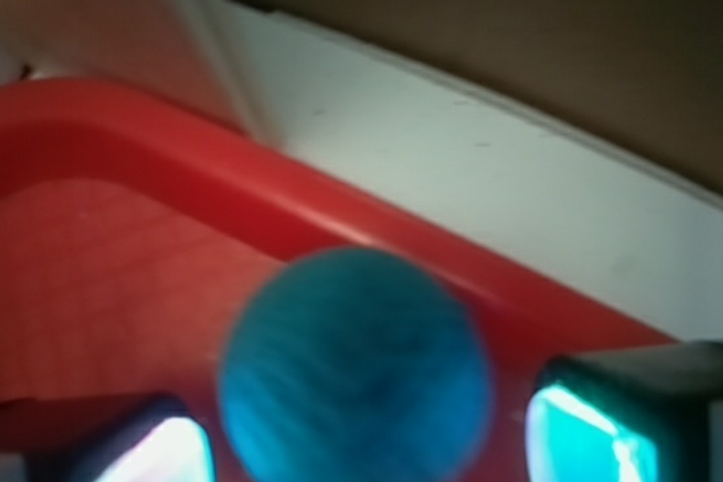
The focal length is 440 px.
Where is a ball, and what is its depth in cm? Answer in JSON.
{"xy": [357, 373], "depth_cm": 5.3}
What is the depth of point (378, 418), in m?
0.053
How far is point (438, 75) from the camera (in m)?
0.110
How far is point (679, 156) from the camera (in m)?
0.099
